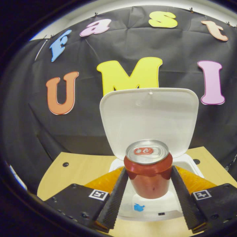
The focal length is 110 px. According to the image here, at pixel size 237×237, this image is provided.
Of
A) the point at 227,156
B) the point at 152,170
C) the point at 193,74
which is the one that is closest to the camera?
the point at 152,170

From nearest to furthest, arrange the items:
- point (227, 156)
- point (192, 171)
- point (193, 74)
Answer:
point (192, 171)
point (193, 74)
point (227, 156)

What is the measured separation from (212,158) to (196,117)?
568 mm

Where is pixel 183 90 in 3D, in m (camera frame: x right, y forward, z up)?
(0.111, 0.152, 0.058)

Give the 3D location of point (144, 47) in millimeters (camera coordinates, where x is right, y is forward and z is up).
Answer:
(102, 433, 434)

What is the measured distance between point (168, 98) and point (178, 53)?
0.48 meters

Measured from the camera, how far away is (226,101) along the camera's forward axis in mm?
368

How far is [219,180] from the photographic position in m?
0.25

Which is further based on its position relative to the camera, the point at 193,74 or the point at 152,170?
the point at 193,74

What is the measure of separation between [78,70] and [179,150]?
2.270ft

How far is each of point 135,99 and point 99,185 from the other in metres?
0.16

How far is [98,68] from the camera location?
525 mm

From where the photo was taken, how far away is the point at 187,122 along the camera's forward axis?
17.8cm

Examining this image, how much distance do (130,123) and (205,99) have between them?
492mm

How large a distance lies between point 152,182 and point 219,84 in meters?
0.63

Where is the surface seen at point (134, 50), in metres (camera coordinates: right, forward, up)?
(0.051, 0.450, 0.413)

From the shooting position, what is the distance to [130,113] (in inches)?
7.73

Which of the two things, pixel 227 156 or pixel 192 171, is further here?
pixel 227 156

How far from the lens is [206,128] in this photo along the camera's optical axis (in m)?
0.48

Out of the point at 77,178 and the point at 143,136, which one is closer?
the point at 143,136

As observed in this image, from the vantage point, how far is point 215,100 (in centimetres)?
38.1

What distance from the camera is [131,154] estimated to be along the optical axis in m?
0.12

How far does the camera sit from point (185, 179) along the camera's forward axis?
0.257ft
